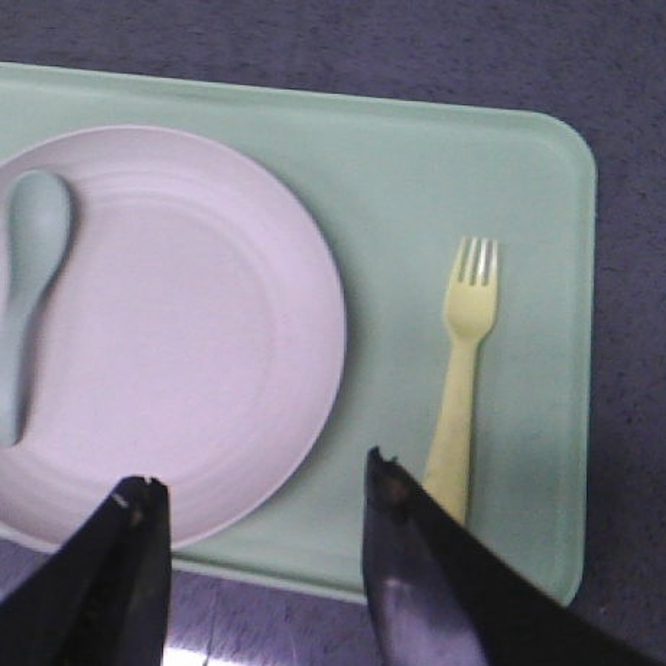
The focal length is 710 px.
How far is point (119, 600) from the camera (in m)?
0.084
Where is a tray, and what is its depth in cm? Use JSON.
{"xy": [396, 179], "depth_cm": 39.1}
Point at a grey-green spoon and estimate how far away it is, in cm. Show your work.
Pixel: (41, 205)
Opposite edges: (15, 442), (44, 171)
Apparent size = sqrt((44 - 15)^2 + (442 - 171)^2) = 273 px
Physical size ≈ 14.5 cm
Depth = focal length * physical size / apparent size = 710 * 14.5 / 273 = 37.7 cm
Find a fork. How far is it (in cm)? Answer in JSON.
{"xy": [471, 299], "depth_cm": 36.8}
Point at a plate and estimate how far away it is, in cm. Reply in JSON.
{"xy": [188, 353], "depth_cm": 37.2}
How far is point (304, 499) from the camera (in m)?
0.349
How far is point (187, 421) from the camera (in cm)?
36.3
